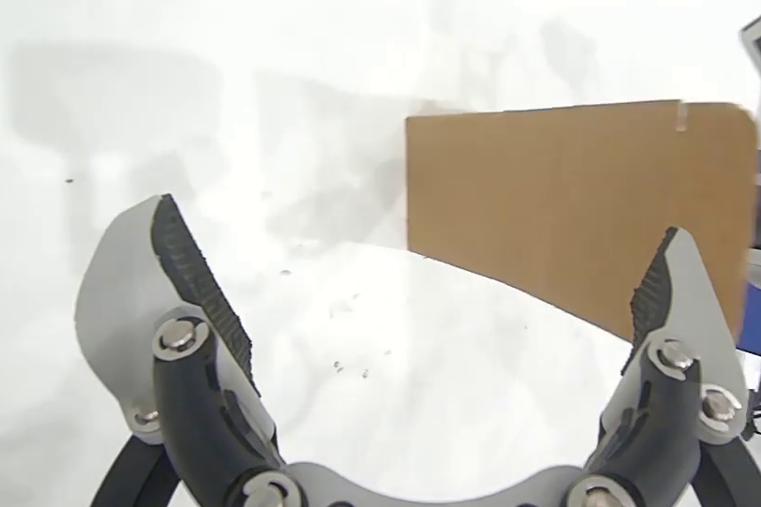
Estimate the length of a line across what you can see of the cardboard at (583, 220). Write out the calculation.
Actual size ≈ 8.0 cm
Edge pixels: (581, 106), (585, 320)
Size in pixels = √((585 − 581)² + (320 − 106)²) = 214 px
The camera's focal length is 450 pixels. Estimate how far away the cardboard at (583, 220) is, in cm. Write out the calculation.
Depth = focal length × actual size / size in pixels = 450 × 8.0 / 214 = 16.8 cm
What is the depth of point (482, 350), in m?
0.327
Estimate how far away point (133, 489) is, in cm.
7.5
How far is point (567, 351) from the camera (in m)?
0.401
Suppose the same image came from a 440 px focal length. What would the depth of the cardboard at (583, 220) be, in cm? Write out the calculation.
Depth = focal length × actual size / size in pixels = 440 × 8.0 / 214 = 16.4 cm
